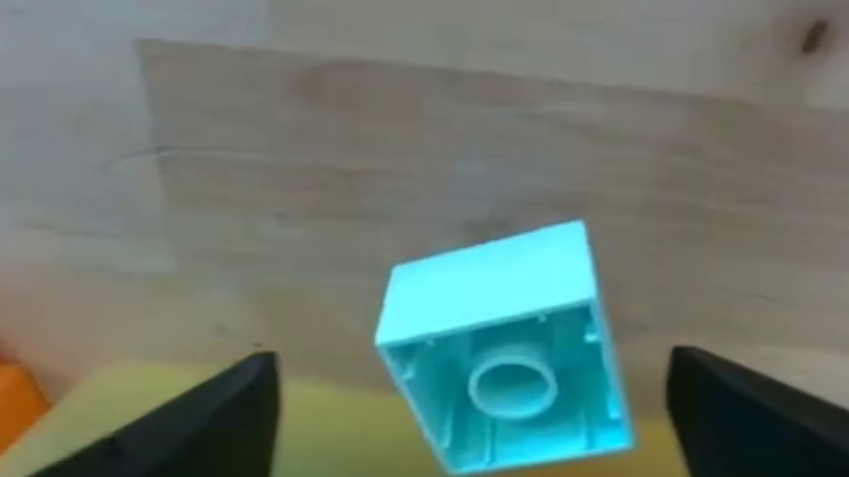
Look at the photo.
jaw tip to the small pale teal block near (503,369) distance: 1 cm
